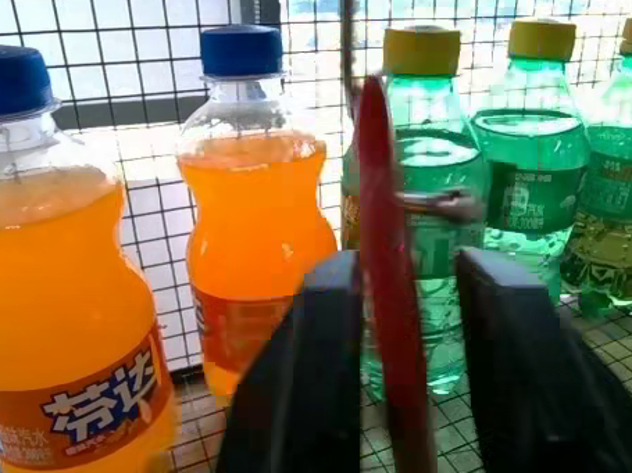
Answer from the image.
Guess how far the point at column 24, row 430 is from the lens. I need it in meters. A rough figure will do.
0.19 m
Tell which is farther away: the point at column 620, row 262 or the point at column 70, row 196.
the point at column 620, row 262
Say how much deeper the point at column 628, row 297 sits than the point at column 518, row 56. I need it in meters. A rough figure will do.
0.06 m
